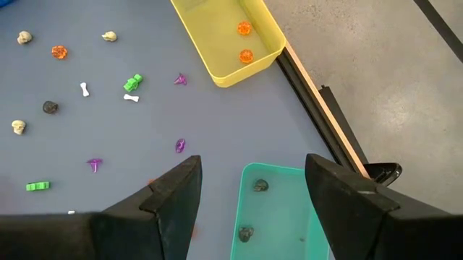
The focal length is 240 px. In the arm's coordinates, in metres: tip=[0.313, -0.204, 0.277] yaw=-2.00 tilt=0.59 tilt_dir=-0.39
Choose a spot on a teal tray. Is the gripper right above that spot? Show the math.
Teal tray: pixel (281, 212)
Where the gripper would land: (241, 181)
Offset right in the image ≈ 0.064 m
Offset up in the image ≈ -0.049 m
Image right, in the arm's axes = (cos(yaw), sin(yaw)) = (cos(-2.00), sin(-2.00)) = (-0.416, -0.909)
Image up, in the arm's axes = (-sin(yaw), cos(yaw)) = (0.909, -0.416)
Move = offset right × image right + offset up × image up = 0.064 × (-0.416, -0.909) + (-0.049) × (0.909, -0.416) = (-0.071, -0.038) m
New position = tip + move = (0.313, -0.204) + (-0.071, -0.038) = (0.242, -0.242) m
Distance to move = √((-0.071)² + (-0.038)²) = 0.081 m
Lined up (within 0.02 m)? 0.081 ≥ 0.02, so no
